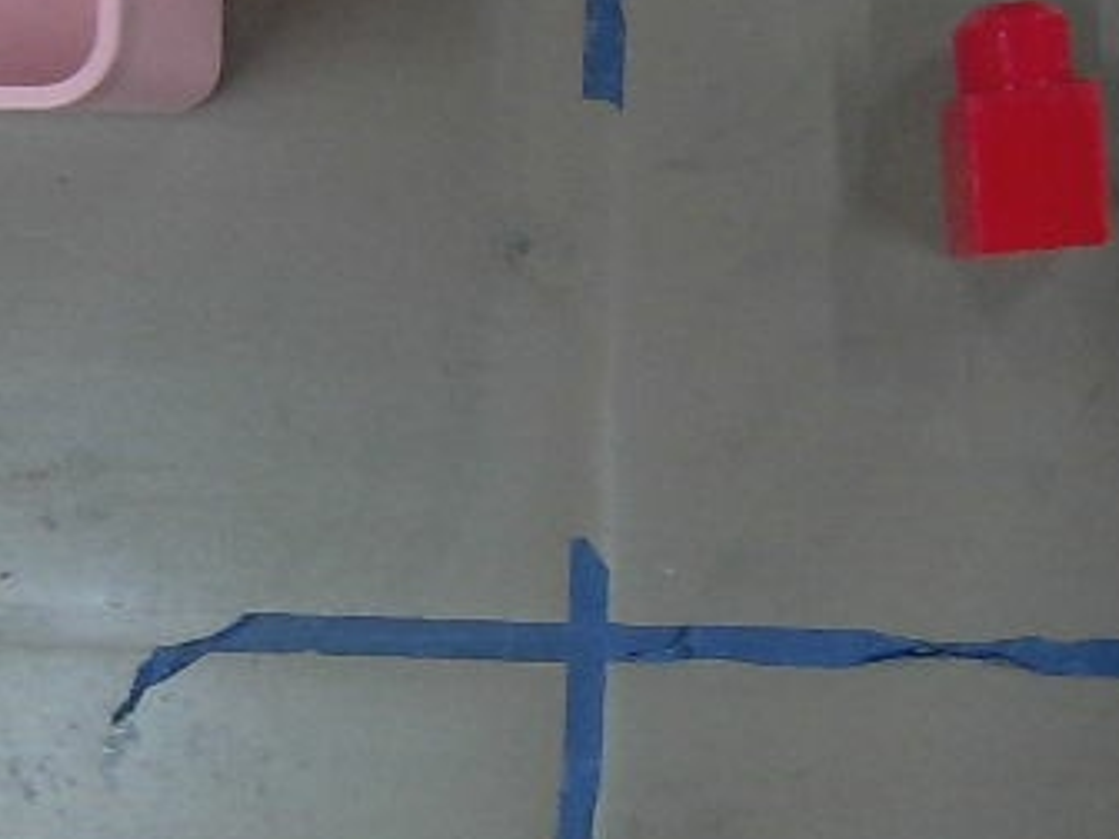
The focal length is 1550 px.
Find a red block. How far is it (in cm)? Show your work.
Location: (1024, 118)
Opposite edges: (1018, 5), (1030, 251)
Apparent size = √((1030 − 1018)² + (251 − 5)²) = 246 px
Real size ≈ 5.6 cm
Depth = focal length × real size ÷ apparent size = 1550 × 5.6 ÷ 246 = 35.3 cm
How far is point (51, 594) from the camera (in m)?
0.389
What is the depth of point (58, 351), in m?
0.383
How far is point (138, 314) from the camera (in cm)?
38.2
